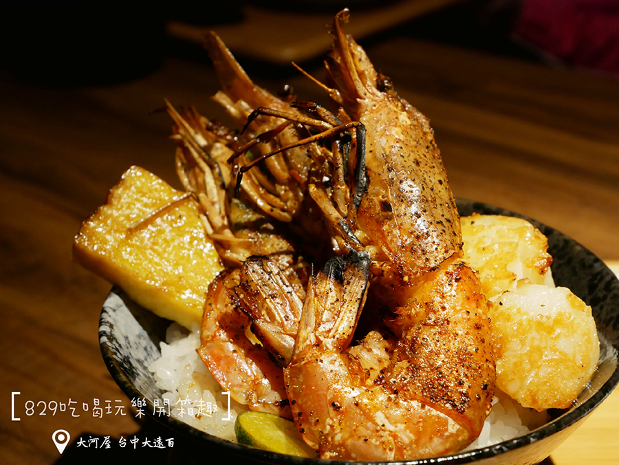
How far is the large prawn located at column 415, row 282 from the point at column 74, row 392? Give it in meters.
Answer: Approximately 0.140 m.
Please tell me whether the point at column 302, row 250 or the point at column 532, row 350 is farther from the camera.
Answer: It's the point at column 302, row 250.
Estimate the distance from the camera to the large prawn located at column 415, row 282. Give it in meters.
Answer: I'd estimate 0.270 m.
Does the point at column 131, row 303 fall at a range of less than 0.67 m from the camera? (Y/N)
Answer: Y
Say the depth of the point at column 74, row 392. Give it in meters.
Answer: 0.334 m.
